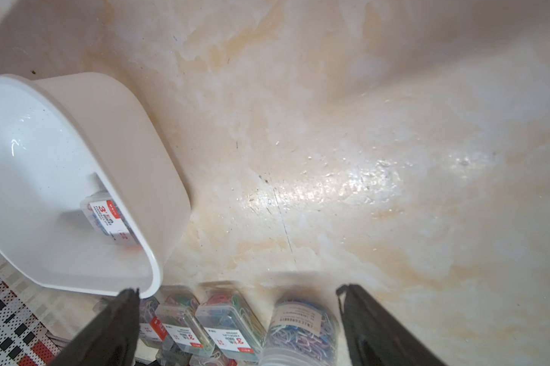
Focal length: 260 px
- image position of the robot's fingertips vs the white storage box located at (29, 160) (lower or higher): lower
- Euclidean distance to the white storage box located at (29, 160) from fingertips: 0.31m
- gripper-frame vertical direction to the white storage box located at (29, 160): down
